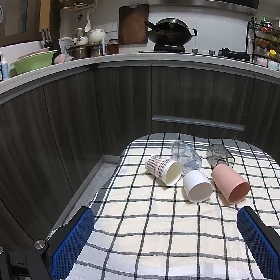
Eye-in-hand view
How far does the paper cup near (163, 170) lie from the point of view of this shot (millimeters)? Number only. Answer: 453
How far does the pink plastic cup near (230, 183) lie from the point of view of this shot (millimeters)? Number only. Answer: 409
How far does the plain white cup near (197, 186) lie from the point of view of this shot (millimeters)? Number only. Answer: 402
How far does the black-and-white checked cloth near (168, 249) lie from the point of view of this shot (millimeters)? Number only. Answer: 317
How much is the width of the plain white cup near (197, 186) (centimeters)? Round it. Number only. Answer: 7
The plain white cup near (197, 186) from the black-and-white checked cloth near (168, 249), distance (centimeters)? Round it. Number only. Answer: 16
